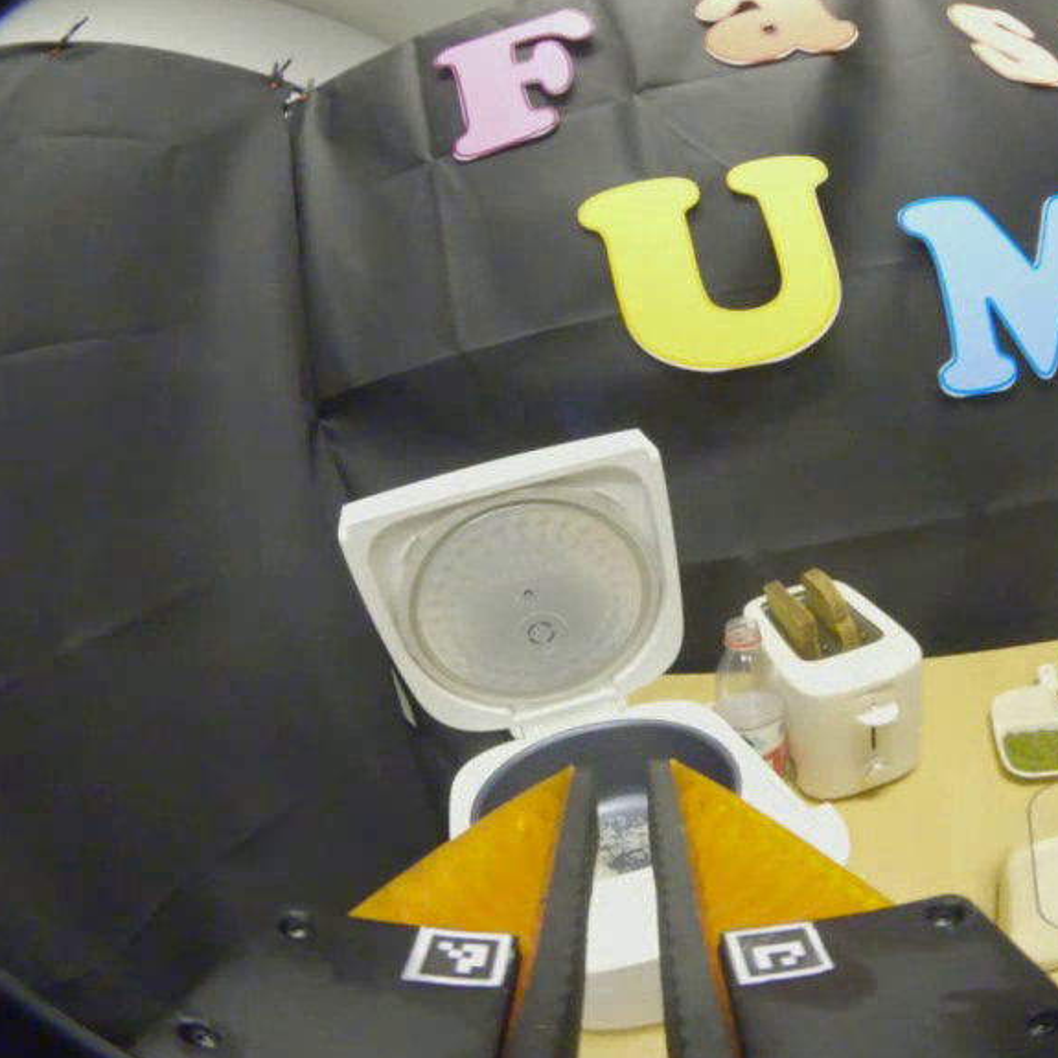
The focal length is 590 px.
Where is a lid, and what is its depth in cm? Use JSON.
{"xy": [510, 556], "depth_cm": 45.5}
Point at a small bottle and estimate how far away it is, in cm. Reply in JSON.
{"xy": [747, 703], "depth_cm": 50.1}
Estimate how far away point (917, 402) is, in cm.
71.6
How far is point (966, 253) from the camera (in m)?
0.62
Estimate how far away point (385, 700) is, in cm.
92.1
